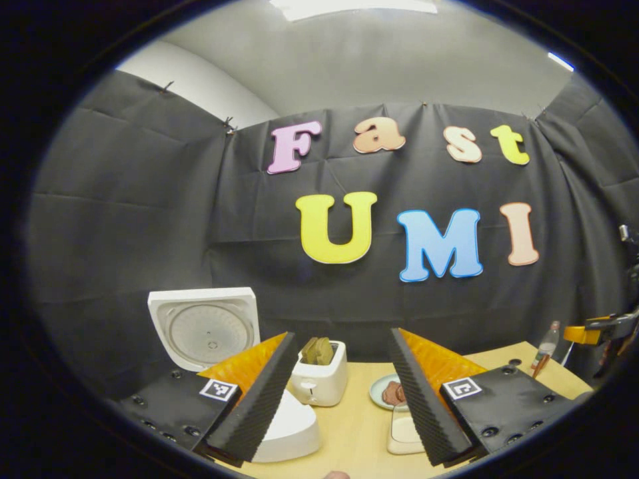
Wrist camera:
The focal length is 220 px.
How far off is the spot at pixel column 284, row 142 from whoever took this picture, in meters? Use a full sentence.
The spot at pixel column 284, row 142 is at a depth of 1.059 m.
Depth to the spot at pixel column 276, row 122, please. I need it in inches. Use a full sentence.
The distance from the camera to the spot at pixel column 276, row 122 is 44.1 in.
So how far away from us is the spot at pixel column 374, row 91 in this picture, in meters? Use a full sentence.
The spot at pixel column 374, row 91 appears at a camera distance of 1.901 m.
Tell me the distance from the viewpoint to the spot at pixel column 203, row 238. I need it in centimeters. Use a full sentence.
In camera coordinates, the spot at pixel column 203, row 238 has a depth of 102.2 cm.
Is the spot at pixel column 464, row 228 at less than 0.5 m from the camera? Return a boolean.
False
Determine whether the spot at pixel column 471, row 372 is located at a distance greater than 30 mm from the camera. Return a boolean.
True
